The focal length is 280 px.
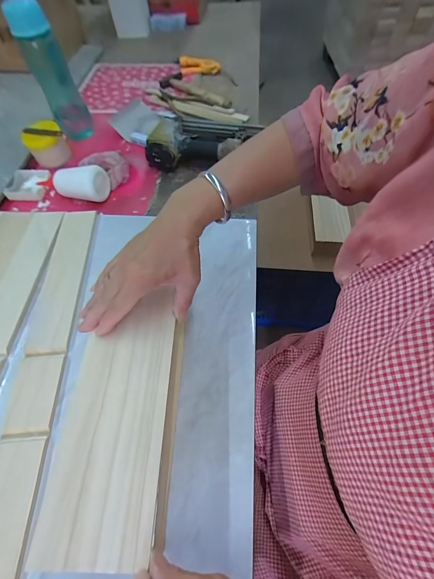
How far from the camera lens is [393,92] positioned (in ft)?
0.761

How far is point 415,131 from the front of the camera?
0.689ft

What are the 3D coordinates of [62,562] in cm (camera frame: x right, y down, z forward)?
(-12.4, 22.0, 22.2)

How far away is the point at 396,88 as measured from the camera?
0.230 meters

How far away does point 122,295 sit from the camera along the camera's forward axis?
0.987 feet

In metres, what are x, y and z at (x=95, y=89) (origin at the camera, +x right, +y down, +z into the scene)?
(-0.348, -0.571, 0.833)

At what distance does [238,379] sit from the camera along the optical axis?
358mm

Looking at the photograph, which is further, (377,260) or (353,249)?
(353,249)

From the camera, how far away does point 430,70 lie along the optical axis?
0.207m

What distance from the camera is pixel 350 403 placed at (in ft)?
0.579

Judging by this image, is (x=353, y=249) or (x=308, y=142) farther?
(x=308, y=142)

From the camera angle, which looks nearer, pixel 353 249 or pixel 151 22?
pixel 353 249

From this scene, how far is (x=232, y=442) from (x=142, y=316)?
17.9 cm

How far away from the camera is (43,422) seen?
340 mm

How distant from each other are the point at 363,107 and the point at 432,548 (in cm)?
32.1

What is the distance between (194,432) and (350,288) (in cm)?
23.9

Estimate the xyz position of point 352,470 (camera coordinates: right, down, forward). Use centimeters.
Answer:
(8.5, 11.4, 17.2)

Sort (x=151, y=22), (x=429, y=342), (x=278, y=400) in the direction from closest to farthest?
(x=429, y=342), (x=278, y=400), (x=151, y=22)

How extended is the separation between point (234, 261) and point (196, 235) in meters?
0.163

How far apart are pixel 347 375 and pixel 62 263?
0.470 m

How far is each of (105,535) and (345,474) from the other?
20.6cm

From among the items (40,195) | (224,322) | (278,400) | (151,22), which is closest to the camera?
(278,400)

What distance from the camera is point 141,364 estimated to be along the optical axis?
317mm
